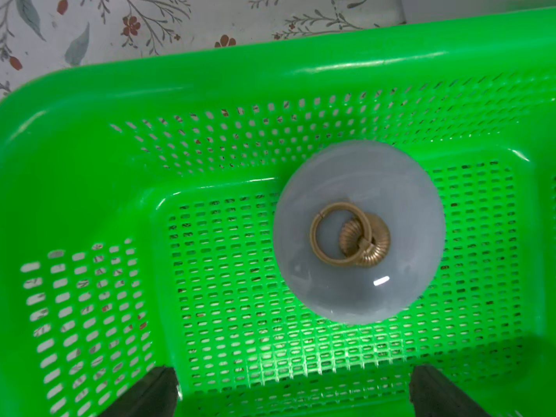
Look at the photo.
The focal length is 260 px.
Q: Measured only along the gripper's pointing direction, how far away from the fingertips is the green basket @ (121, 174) in centimeters?
A: approx. 9.1 centimeters
Q: hand lined up w/ the green basket to within 5 centimeters? Answer yes or no.
A: no
